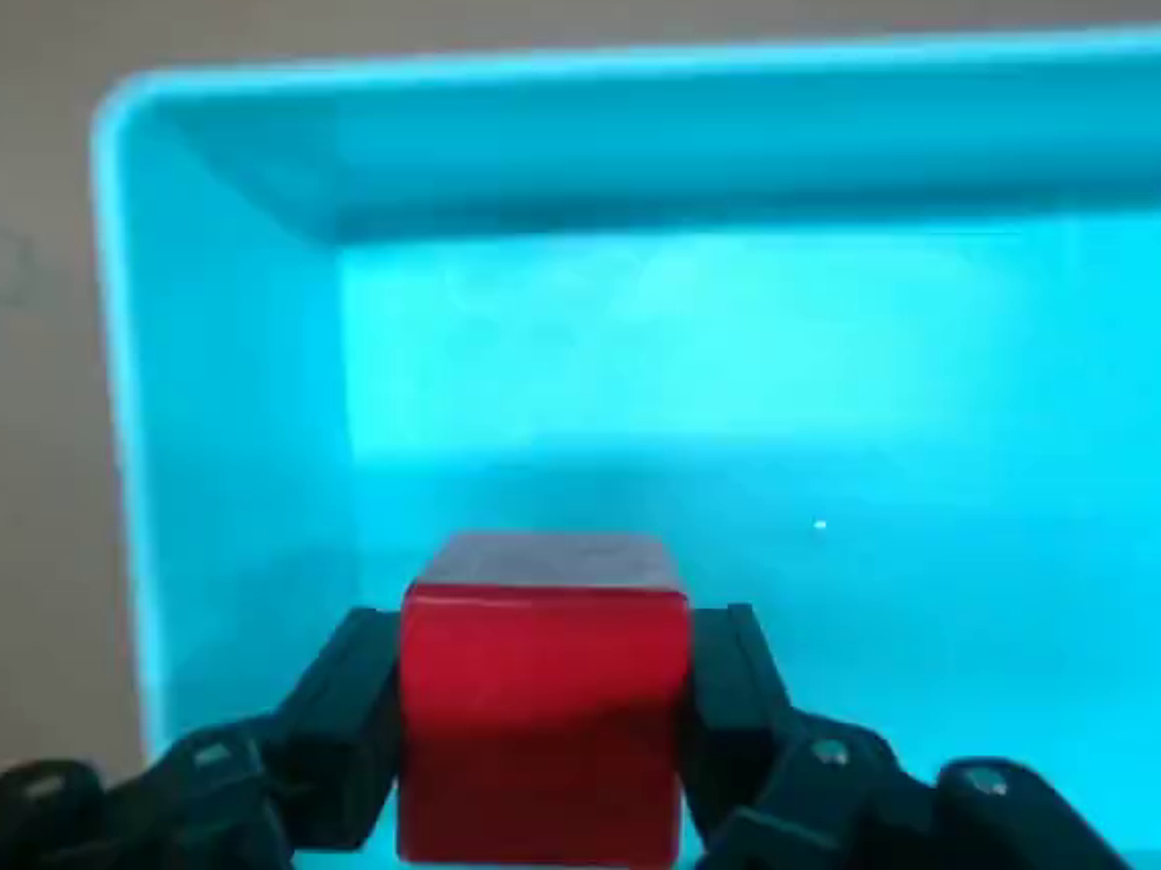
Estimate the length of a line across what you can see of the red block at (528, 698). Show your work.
True span ≈ 4.1 cm
Edge pixels: (401, 696), (677, 702)
Span in pixels = sqrt((677 - 401)^2 + (702 - 696)^2) = 276 px
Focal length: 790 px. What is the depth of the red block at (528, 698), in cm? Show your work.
Distance from the camera = focal length * true span / span in pixels = 790 * 4.1 / 276 = 11.7 cm
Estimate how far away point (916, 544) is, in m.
0.254
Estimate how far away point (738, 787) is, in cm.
10.4
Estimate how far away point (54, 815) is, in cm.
8.6
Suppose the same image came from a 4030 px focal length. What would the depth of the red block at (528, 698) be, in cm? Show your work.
Distance from the camera = focal length * true span / span in pixels = 4030 * 4.1 / 276 = 59.9 cm
